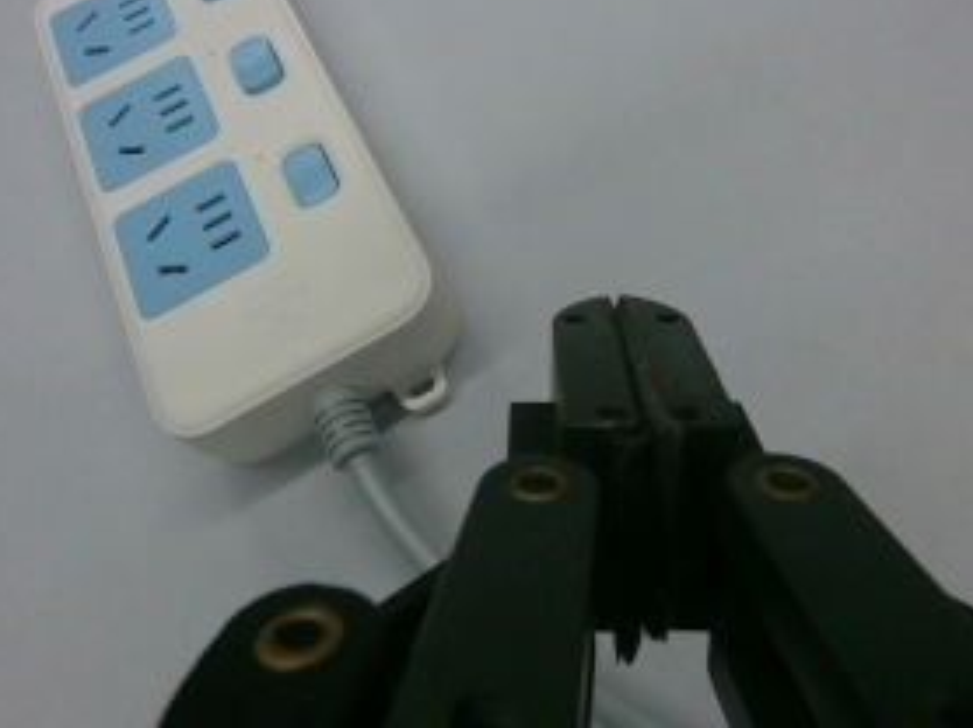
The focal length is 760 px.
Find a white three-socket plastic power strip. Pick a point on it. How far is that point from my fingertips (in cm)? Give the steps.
Where the fingertips would meet: pixel (618, 359), depth ≈ 11.4 cm
White three-socket plastic power strip: pixel (232, 187), depth ≈ 19.1 cm
Forward = object depth − fingertip depth = 19.1 − 11.4 = 7.7 cm
Right of the fingertips ≈ -9.0 cm
Down from the fingertips ≈ -3.8 cm
Straight-line distance = √(forward² + right² + down²) = √(7.7² + (-9.0)² + (-3.8)²) = 12.4 cm
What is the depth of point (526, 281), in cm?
20.2
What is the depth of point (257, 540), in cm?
18.3
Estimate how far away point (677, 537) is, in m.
0.08
